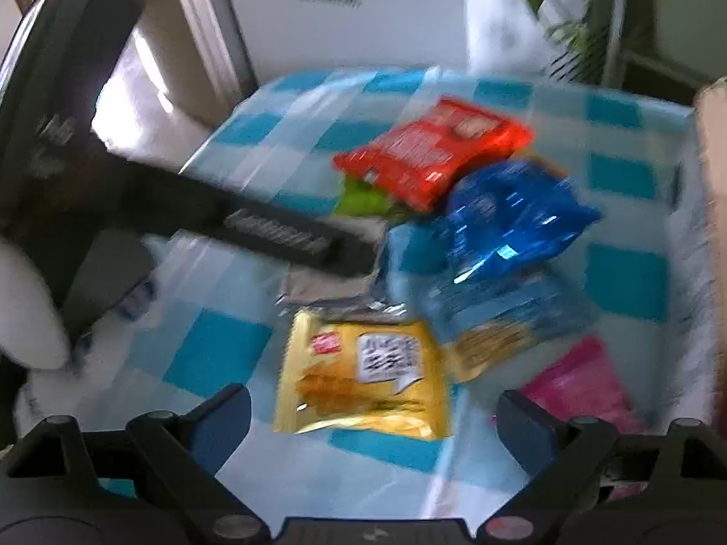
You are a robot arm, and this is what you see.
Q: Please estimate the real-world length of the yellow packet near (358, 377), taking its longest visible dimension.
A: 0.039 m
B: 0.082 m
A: B: 0.082 m
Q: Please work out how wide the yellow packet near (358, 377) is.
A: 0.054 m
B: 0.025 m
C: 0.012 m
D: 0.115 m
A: A: 0.054 m
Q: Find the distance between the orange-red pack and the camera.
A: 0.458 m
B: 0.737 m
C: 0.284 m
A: C: 0.284 m
